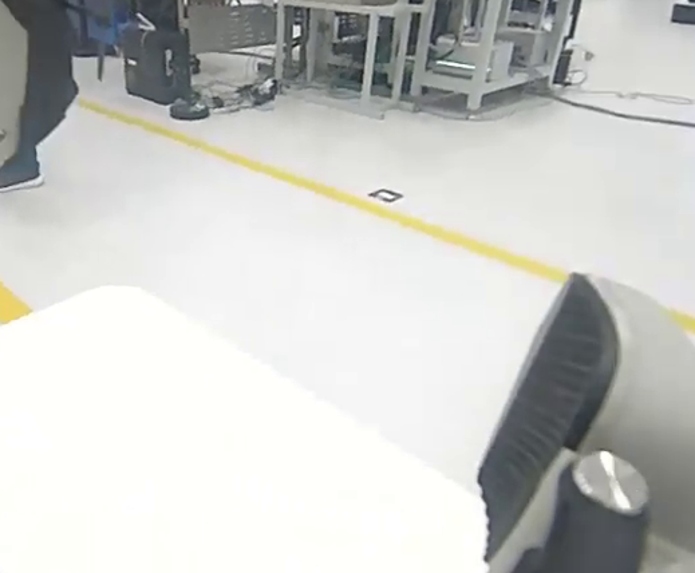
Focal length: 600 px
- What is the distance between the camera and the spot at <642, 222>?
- 2757 mm
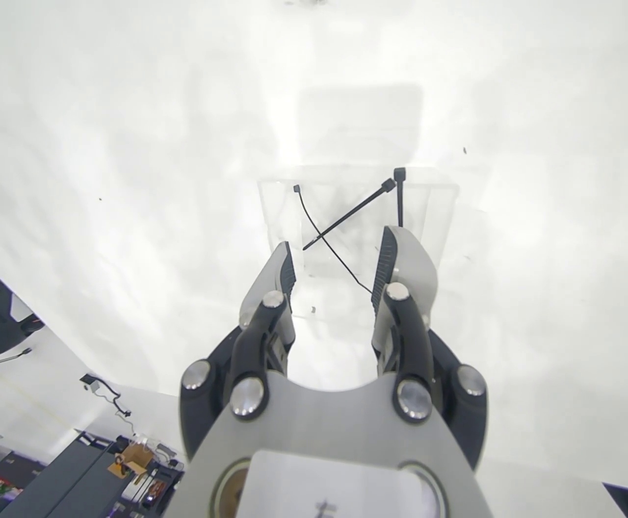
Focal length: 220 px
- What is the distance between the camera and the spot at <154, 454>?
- 3447 mm
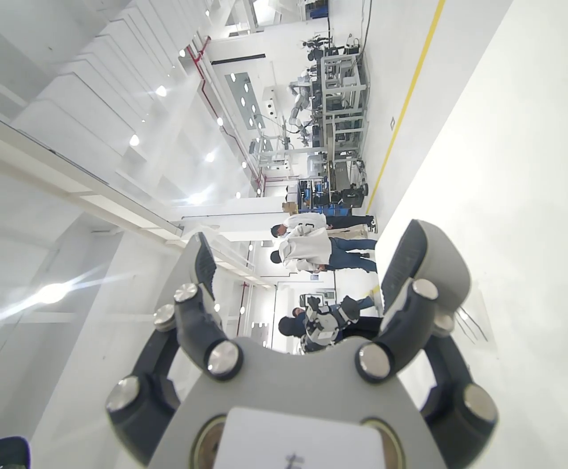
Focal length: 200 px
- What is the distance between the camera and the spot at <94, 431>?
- 4810 mm
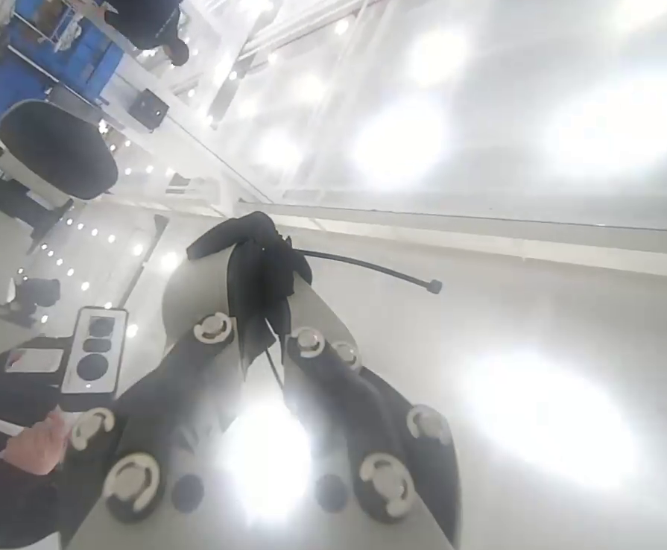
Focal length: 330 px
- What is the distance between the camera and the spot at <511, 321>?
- 5579 mm
